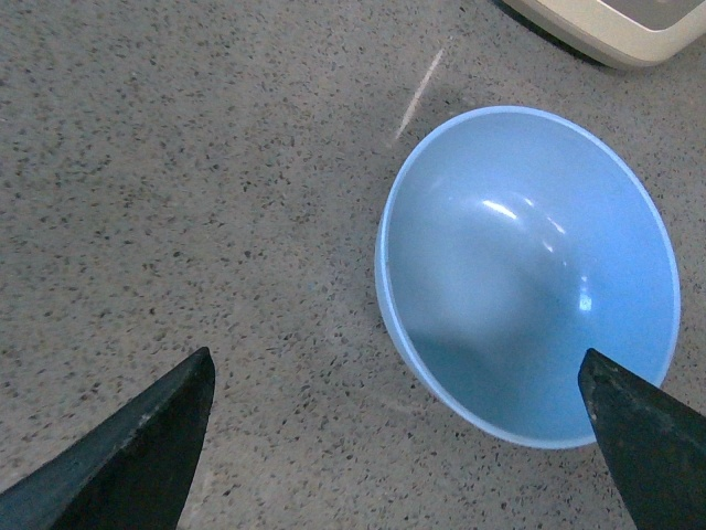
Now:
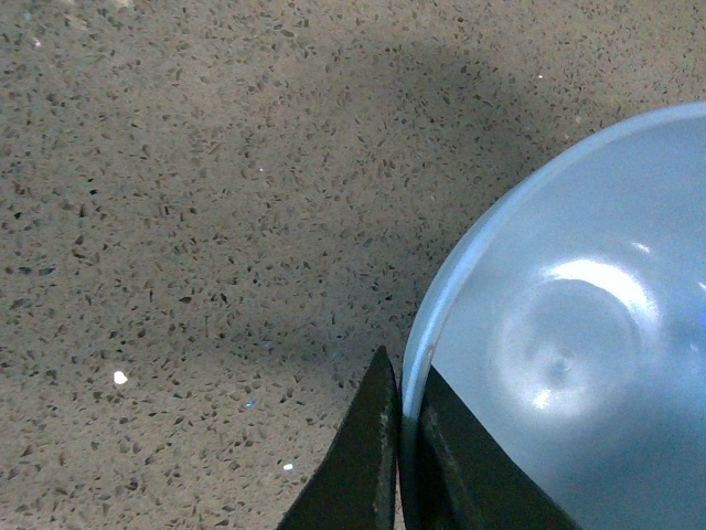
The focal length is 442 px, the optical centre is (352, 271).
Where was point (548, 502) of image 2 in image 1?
on the gripper
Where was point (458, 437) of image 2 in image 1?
on the gripper
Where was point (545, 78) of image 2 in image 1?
out of view
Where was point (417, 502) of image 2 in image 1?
on the gripper
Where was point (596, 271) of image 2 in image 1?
out of view
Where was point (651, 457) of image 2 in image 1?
out of view
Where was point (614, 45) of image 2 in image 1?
out of view
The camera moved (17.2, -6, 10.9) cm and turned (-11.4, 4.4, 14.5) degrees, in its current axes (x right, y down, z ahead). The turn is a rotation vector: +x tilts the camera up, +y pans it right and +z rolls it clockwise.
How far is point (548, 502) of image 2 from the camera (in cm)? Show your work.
Same point in image 1: it moves with the camera, so can't triangulate
Estimated depth ≈ 6.0 cm
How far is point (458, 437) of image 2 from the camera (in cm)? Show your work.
Same point in image 1: it moves with the camera, so can't triangulate
Estimated depth ≈ 7.1 cm
